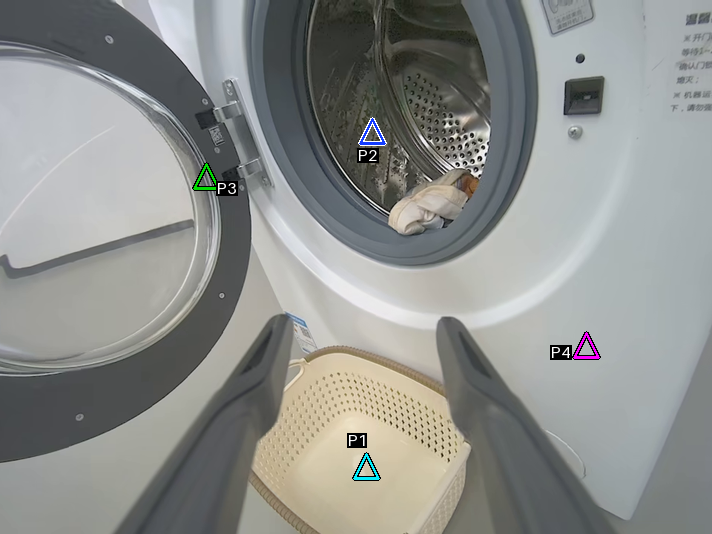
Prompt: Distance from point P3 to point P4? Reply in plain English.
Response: The actual distance between point P4 and point P3 is close to 45 cm.

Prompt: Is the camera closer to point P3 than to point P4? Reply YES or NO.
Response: NO

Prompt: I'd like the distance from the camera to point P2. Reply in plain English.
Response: The camera sees point P2 at a depth of 57 cm.

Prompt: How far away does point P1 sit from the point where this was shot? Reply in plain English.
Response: From the lens, point P1 is about 54 cm away.

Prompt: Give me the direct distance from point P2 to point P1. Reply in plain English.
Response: The segment joining point P2 and point P1 has a length of 51 cm.

